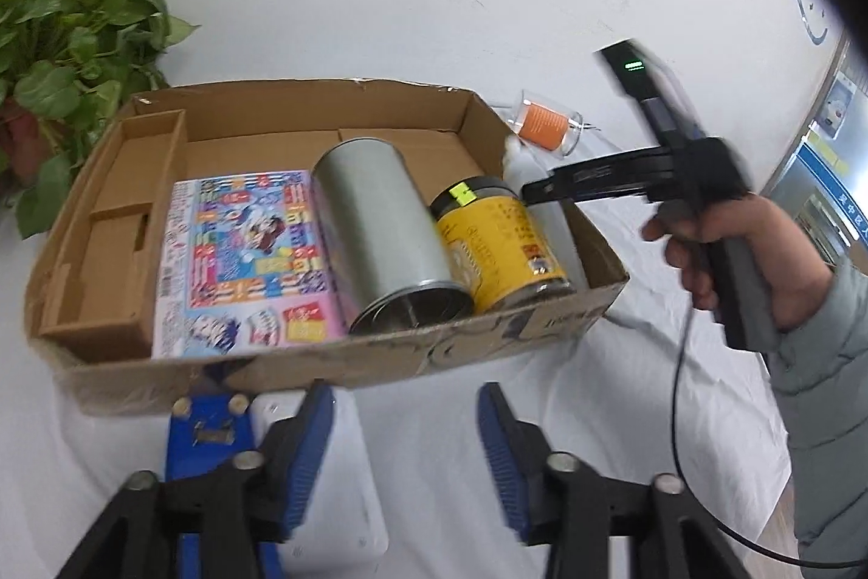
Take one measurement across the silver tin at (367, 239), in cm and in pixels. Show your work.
Actual span ≈ 7.7 cm
Edges: (328, 251), (433, 220)
Span in pixels = √((433 − 328)² + (251 − 220)²) = 109 px
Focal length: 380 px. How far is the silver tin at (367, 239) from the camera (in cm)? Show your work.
Distance = focal length × actual span / span in pixels = 380 × 7.7 / 109 = 26.8 cm
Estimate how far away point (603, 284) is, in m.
0.295
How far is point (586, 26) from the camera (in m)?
0.527
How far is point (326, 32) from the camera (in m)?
0.449
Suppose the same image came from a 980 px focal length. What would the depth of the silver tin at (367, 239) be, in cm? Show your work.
Distance = focal length × actual span / span in pixels = 980 × 7.7 / 109 = 69.2 cm
